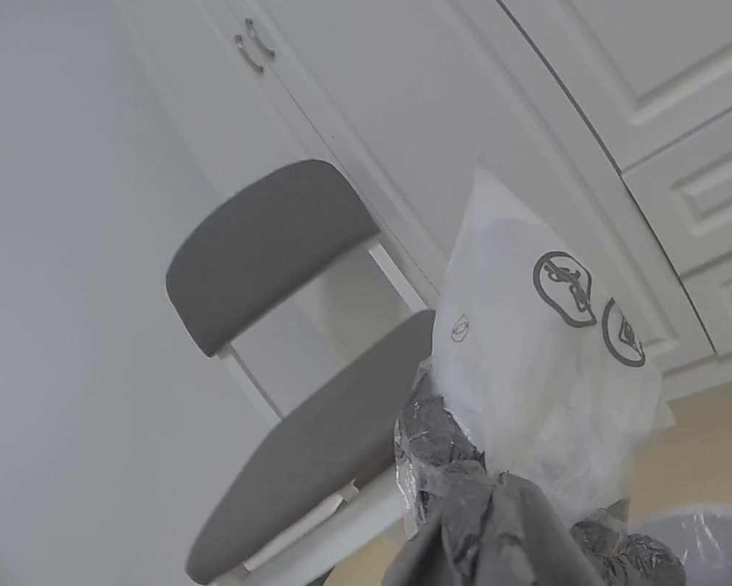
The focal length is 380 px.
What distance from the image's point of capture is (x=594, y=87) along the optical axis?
0.401m

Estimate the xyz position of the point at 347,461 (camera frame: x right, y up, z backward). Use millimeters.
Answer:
(-21, -139, -310)

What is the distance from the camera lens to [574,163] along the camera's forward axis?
0.466m

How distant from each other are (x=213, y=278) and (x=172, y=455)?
513mm

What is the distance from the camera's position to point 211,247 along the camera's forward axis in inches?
27.07

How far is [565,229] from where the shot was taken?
0.519m

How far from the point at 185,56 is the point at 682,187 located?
1.088 meters

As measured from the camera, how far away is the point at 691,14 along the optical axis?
0.920 ft

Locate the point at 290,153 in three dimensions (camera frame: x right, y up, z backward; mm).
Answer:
(-164, 283, -781)

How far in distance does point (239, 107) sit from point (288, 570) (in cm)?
84.6

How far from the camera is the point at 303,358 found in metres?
1.207

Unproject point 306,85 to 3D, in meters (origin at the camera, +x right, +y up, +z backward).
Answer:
(-0.129, 0.384, -0.680)

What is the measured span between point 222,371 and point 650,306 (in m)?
1.038

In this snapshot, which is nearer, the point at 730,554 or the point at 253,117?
the point at 730,554

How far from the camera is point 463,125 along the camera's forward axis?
0.544 meters

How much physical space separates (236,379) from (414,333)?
1.234 ft

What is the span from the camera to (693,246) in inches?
15.68

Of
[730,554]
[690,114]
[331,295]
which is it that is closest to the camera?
[730,554]

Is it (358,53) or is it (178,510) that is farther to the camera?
(178,510)

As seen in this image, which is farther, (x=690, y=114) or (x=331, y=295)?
(x=331, y=295)

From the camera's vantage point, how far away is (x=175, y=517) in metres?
0.831

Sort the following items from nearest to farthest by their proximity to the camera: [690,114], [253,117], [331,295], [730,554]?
[730,554], [690,114], [253,117], [331,295]

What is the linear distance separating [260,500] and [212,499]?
2.246 feet
